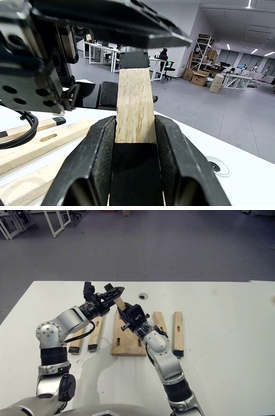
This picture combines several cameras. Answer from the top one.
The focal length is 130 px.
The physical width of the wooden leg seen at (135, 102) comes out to 2.7cm.
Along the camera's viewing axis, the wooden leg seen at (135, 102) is 9.9cm out.
